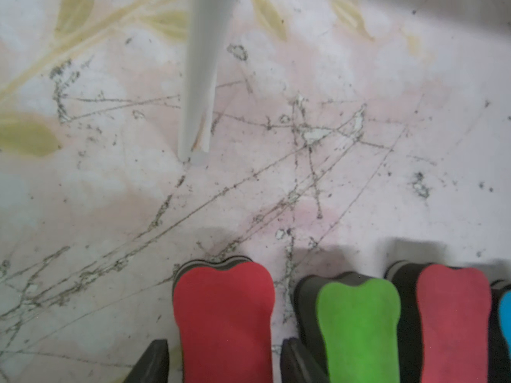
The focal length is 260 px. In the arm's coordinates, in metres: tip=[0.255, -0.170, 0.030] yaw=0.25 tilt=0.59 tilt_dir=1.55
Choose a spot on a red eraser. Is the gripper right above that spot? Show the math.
Red eraser: pixel (223, 303)
Where the gripper would land: (225, 354)
Gap right in the picture ≈ -0.002 m
Gap up in the picture ≈ 0.018 m
Picture right, in the arm's axes = (cos(yaw), sin(yaw)) = (cos(0.25), sin(0.25)) = (0.969, 0.247)
Picture up, in the arm's axes = (-sin(yaw), cos(yaw)) = (-0.247, 0.969)
Move = gap right × picture right + gap up × picture up = -0.002 × (0.969, 0.247) + 0.018 × (-0.247, 0.969) = (-0.006, 0.017) m
Goal = tip + move = (0.255, -0.170) + (-0.006, 0.017) = (0.249, -0.153) m
Distance to move = √((-0.006)² + 0.017²) = 0.018 m
Lined up (within 0.02 m)? 0.018 < 0.02, so yes
